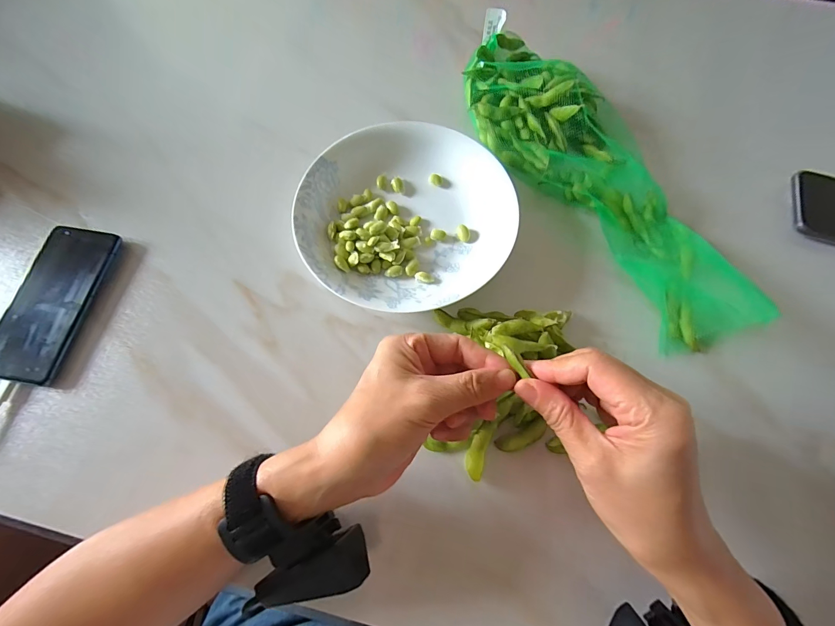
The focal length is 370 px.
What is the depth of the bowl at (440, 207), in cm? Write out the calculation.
Edges: (291, 216), (520, 216)
Physical span ~ 21.9 cm
Span in the image = 520 - 291 = 229 px
Depth = focal length * physical span / span in the image = 370 * 21.9 / 229 = 35.4 cm
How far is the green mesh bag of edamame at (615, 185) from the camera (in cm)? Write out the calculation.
Edges: (487, 11), (759, 325)
Physical span ~ 41.2 cm
Span in the image = sqrt((759 - 487)**2 + (325 - 11)**2) = 415 px
Depth = focal length * physical span / span in the image = 370 * 41.2 / 415 = 36.7 cm
